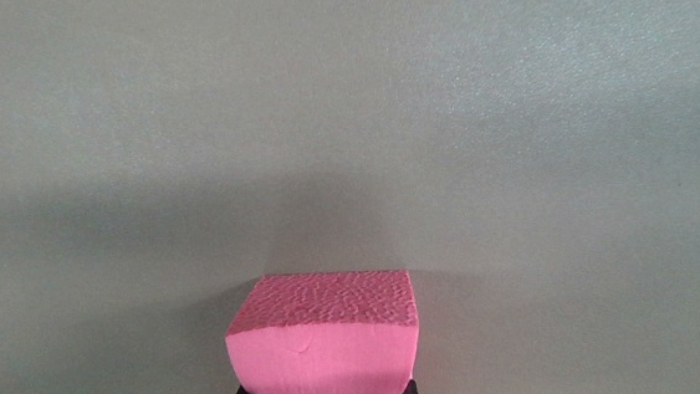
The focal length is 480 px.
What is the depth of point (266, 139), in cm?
18.5
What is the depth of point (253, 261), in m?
0.194
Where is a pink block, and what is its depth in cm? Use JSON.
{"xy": [322, 344], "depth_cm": 13.6}
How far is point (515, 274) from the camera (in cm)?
19.4
